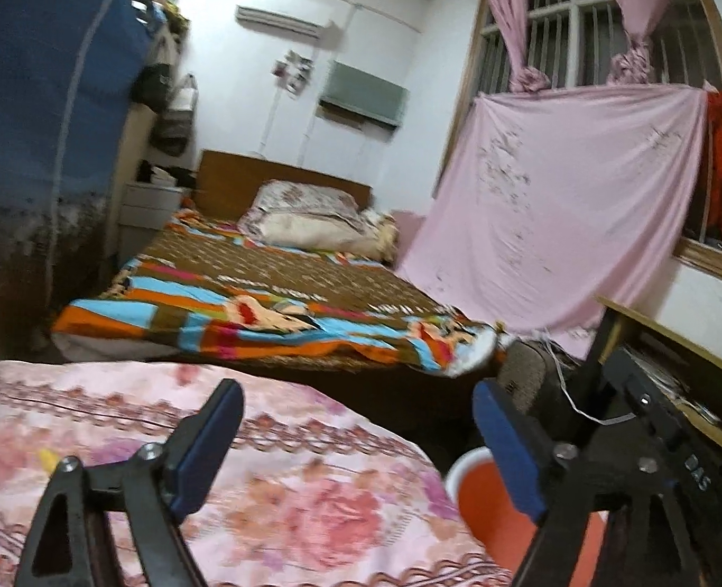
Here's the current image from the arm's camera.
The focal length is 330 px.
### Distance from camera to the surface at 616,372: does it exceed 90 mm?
yes

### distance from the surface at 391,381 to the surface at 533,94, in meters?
1.530 m

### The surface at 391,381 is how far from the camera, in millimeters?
749 mm

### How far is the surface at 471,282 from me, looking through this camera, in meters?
1.523 m

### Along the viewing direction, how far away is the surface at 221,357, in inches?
22.9 in

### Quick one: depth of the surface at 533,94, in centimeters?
124.4 cm

